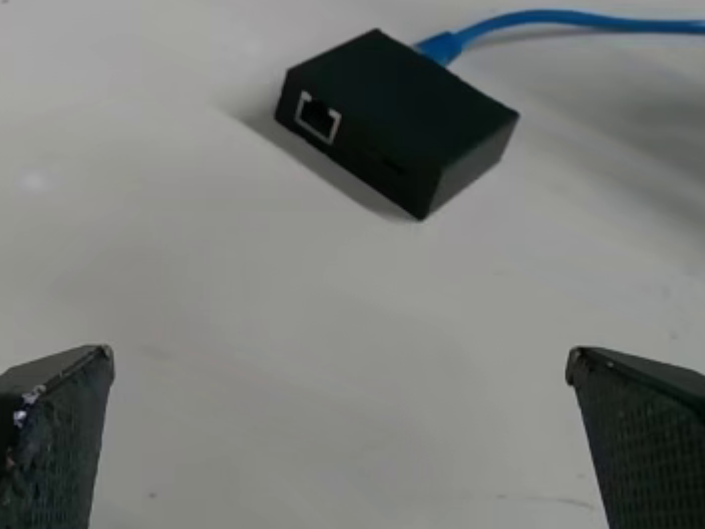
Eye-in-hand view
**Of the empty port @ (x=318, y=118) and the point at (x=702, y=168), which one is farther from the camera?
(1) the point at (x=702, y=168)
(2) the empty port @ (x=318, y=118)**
1

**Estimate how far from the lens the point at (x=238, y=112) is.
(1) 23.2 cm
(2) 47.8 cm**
1

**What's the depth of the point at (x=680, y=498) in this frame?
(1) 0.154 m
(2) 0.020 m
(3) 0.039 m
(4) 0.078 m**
4

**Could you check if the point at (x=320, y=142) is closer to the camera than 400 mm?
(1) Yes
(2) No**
1

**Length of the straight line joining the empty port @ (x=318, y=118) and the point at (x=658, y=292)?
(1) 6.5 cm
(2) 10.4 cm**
2

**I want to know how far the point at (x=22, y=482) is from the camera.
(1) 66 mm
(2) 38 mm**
1

